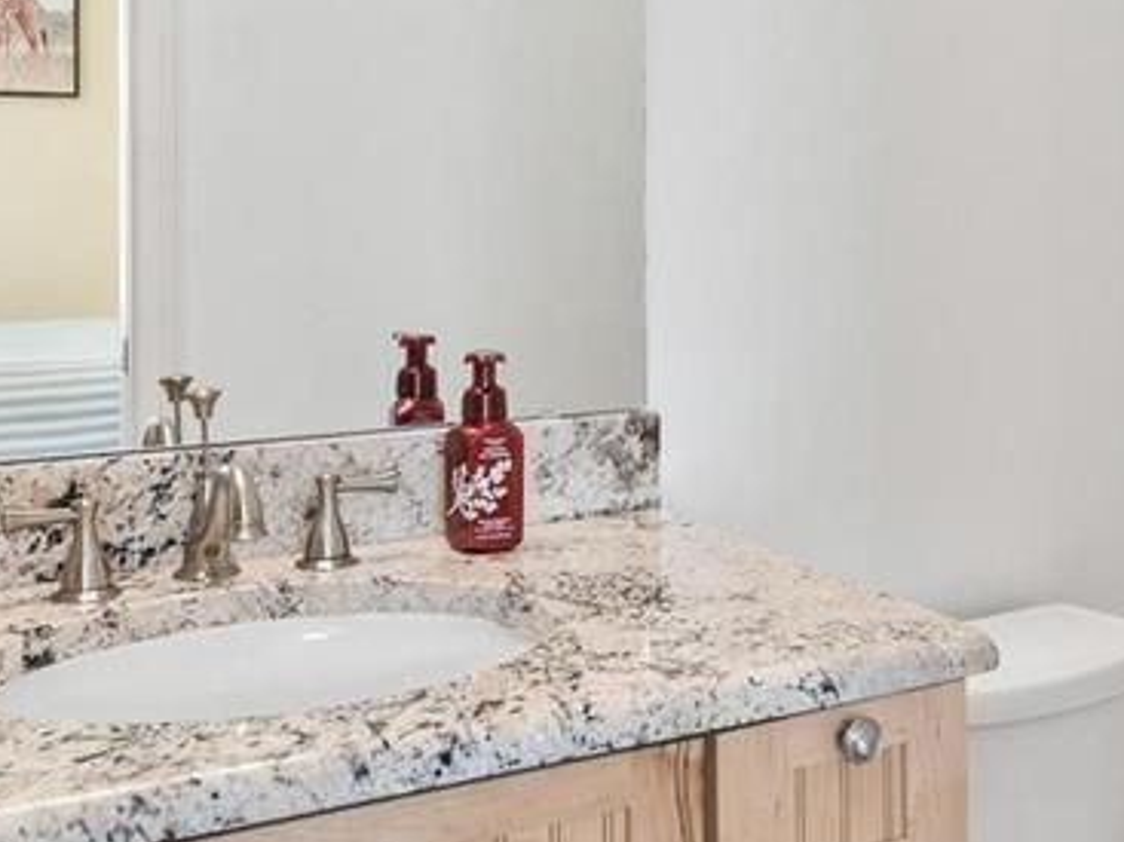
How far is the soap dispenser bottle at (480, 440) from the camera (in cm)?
138.3
